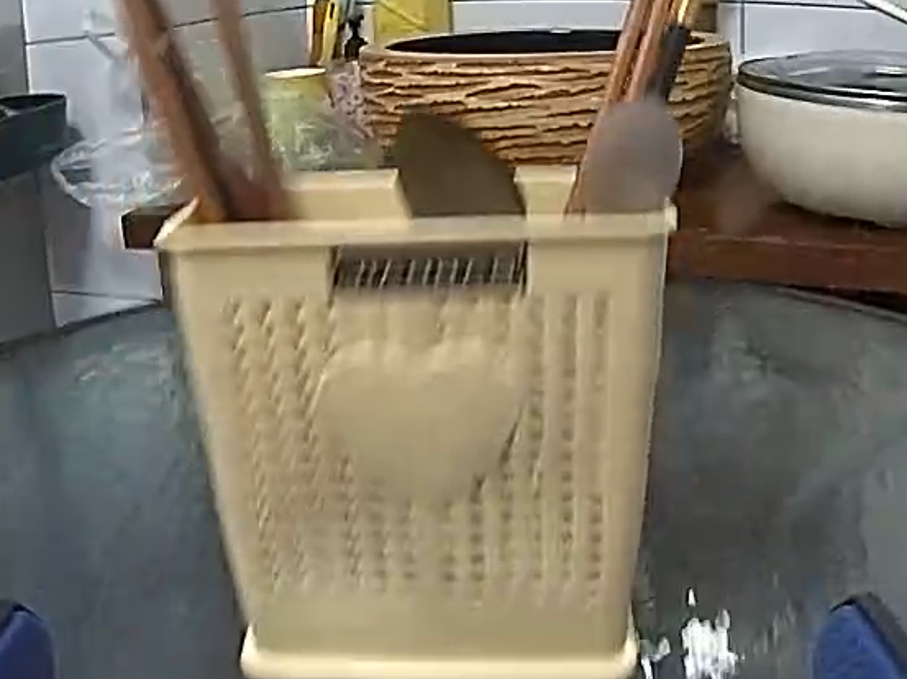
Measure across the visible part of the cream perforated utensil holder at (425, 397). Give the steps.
Physical size ≈ 13.1 cm
Edges: (202, 428), (648, 428)
Size in the image = 648 - 202 = 446 px
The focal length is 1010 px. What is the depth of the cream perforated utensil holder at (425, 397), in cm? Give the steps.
Depth = focal length · physical size / size in the image = 1010 · 13.1 / 446 = 29.7 cm
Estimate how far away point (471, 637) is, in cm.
31.8
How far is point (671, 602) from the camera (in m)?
0.360
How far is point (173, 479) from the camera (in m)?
0.473
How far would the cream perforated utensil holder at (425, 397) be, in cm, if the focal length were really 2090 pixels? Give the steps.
Depth = focal length · physical size / size in the image = 2090 · 13.1 / 446 = 61.4 cm
